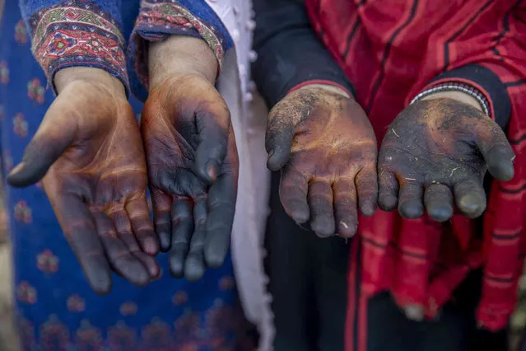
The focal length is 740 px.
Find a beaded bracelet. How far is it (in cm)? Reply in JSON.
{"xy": [456, 88], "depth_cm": 62.7}
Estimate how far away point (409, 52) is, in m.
0.644
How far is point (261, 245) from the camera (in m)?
0.807
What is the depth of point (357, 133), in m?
0.638
